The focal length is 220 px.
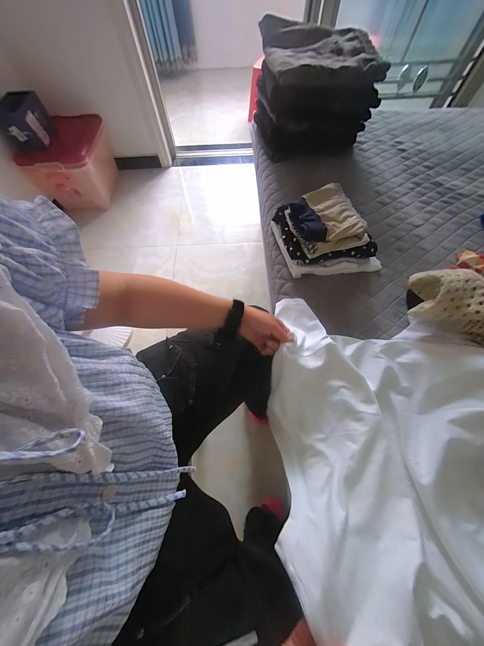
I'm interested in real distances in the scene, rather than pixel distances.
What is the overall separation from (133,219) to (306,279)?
4.693 ft

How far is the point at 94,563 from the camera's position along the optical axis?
0.554 ft

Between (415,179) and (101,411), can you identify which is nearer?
(101,411)

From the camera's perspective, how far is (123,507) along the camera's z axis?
0.669 feet

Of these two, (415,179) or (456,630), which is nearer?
(456,630)

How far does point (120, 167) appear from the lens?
65.31 inches

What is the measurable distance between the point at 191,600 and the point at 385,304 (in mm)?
666

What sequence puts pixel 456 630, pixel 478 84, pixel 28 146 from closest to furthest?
pixel 456 630, pixel 28 146, pixel 478 84

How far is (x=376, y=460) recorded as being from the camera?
37.8 centimetres

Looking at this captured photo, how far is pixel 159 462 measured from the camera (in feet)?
0.832

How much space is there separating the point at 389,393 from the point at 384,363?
6.1 centimetres

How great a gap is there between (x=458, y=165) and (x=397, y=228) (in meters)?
0.455

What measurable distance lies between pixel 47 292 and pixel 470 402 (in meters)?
0.637

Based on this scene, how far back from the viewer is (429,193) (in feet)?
2.487

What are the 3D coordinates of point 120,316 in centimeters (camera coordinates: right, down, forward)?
(-17.9, -1.0, 32.4)

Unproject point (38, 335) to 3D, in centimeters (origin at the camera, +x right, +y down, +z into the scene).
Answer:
(-13.7, 0.8, 14.8)

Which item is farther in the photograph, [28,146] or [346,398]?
[28,146]

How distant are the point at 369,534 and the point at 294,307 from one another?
1.365 ft

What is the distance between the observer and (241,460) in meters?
0.870

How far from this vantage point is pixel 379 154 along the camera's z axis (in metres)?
0.834

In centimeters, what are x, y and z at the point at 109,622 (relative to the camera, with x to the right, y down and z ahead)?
(-10.3, 23.3, 17.2)

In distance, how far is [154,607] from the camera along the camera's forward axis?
0.279 m

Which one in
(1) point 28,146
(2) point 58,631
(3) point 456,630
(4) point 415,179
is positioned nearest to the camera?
(2) point 58,631
